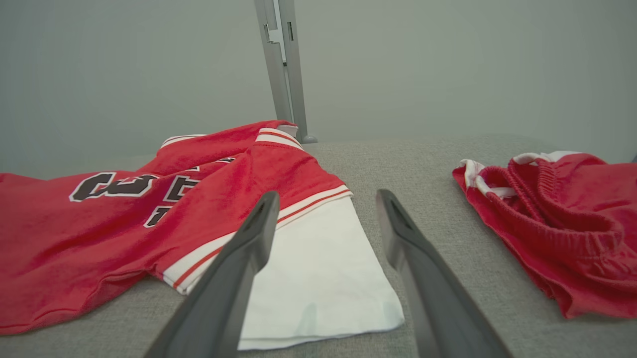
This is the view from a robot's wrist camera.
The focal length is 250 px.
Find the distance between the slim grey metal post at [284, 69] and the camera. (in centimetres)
57.4 centimetres
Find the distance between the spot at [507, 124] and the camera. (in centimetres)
61.8 centimetres
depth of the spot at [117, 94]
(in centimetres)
60.1 centimetres
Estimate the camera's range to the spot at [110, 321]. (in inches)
6.1 inches
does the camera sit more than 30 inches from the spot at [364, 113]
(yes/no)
no
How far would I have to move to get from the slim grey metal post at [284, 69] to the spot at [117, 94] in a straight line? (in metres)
0.430 metres
